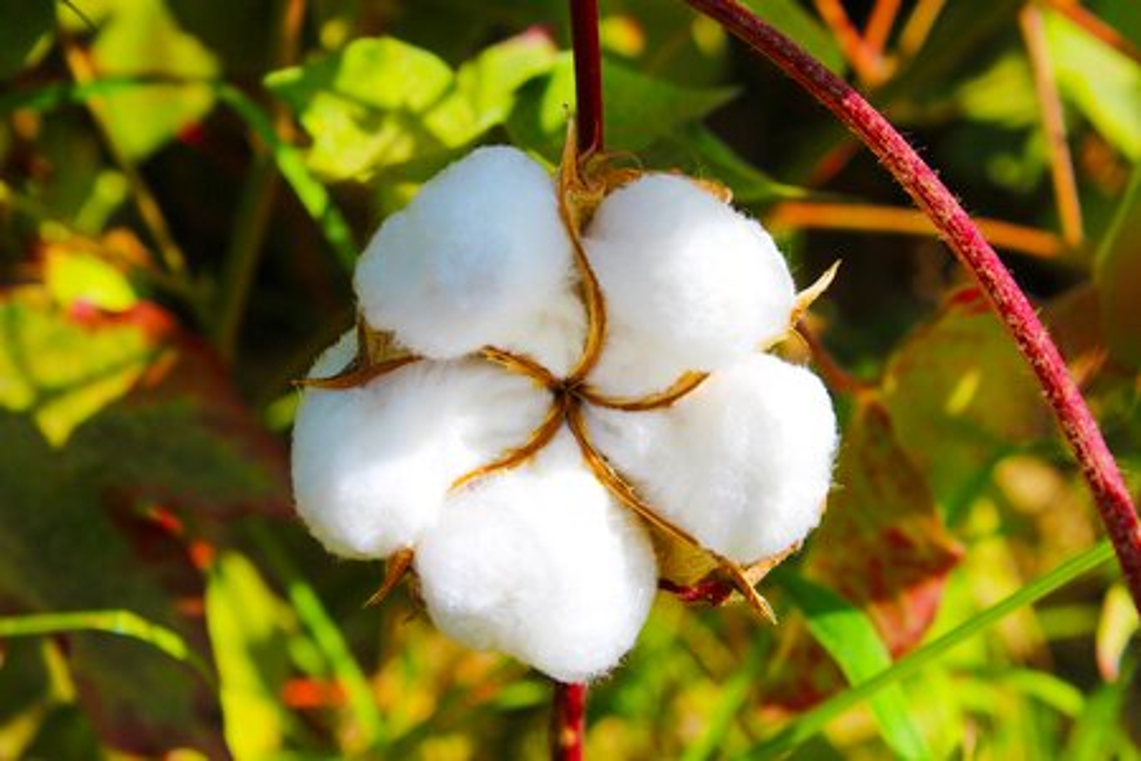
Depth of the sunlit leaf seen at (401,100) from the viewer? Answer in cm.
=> Roughly 44.5 centimetres.
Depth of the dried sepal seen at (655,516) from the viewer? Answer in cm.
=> Roughly 37.3 centimetres.
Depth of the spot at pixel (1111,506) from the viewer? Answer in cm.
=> Roughly 36.3 centimetres.
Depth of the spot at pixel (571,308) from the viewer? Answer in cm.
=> Roughly 36.8 centimetres.
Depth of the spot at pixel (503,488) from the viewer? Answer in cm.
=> Roughly 36.7 centimetres.
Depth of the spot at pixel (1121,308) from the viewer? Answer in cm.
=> Roughly 48.6 centimetres.
